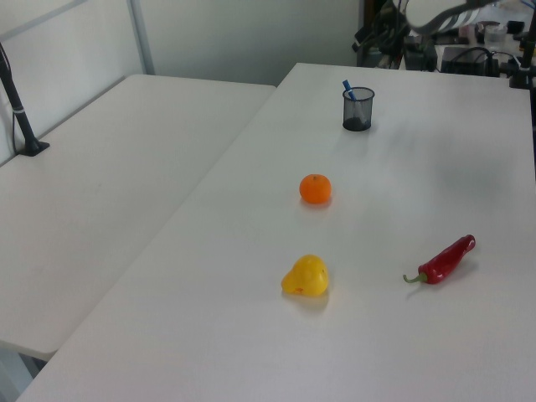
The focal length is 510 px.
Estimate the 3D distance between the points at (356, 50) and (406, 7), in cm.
26.5
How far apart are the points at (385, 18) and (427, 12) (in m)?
0.211
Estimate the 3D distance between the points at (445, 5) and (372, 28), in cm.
25.3
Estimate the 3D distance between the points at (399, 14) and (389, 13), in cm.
2.3
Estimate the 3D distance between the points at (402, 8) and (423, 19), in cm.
15.6
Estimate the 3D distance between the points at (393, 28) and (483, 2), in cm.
30.5
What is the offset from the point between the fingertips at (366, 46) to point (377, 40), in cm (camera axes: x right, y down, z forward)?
3.3, -2.1, 1.8
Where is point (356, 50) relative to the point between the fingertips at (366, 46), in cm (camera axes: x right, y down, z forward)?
-3.3, 2.1, -3.4
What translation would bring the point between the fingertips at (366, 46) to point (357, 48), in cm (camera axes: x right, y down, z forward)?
-3.3, 1.8, -4.5
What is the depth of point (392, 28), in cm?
125.0
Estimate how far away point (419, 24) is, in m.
1.064
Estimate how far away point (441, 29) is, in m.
1.084
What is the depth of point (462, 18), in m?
1.087
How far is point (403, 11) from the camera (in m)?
1.193
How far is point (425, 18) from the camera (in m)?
1.047
